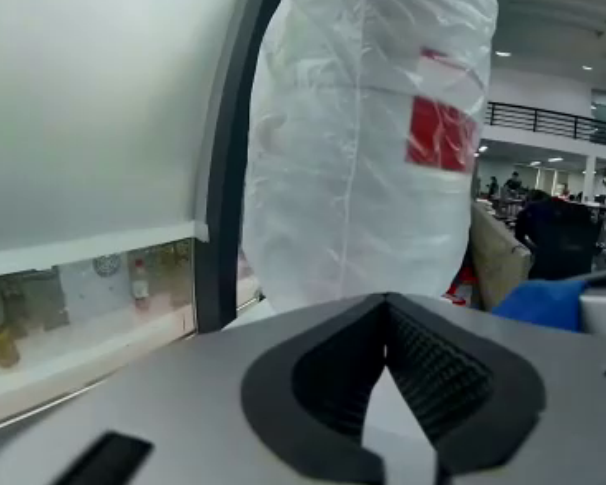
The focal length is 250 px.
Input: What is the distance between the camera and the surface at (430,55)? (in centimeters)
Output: 13.4 centimetres
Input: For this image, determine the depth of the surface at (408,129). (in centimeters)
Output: 15.7 centimetres
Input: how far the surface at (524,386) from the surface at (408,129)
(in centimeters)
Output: 16.9 centimetres
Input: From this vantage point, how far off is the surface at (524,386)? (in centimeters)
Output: 4.2 centimetres
